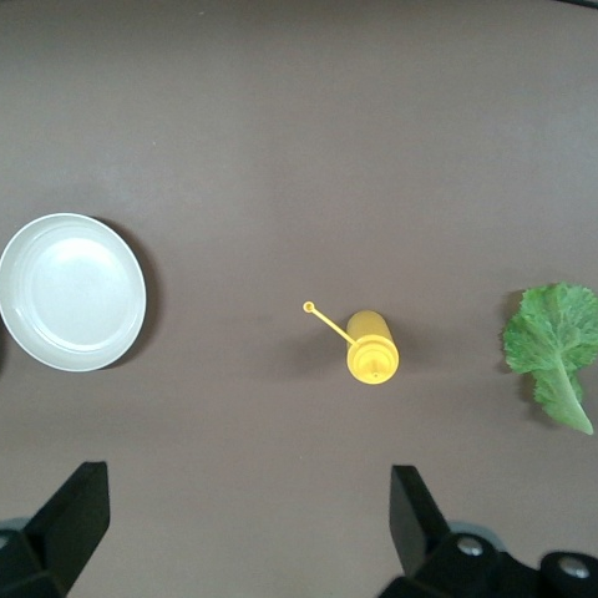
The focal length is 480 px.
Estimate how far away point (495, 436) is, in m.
0.58
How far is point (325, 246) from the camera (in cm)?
57.4
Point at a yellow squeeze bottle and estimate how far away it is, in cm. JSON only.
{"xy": [373, 355], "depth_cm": 43.7}
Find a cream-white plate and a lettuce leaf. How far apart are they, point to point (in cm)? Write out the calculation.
Cream-white plate: at (71, 280), depth ≈ 61.1 cm
Lettuce leaf: at (561, 327), depth ≈ 53.6 cm
Gap in the image plane ≈ 58.4 cm
Depth gap = 61.1 - 53.6 = 7.5 cm
Distance = sqrt(gap in the image plane^2 + depth gap^2) = sqrt(58.4^2 + 7.5^2) = 58.9 cm
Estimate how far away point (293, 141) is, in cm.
56.0
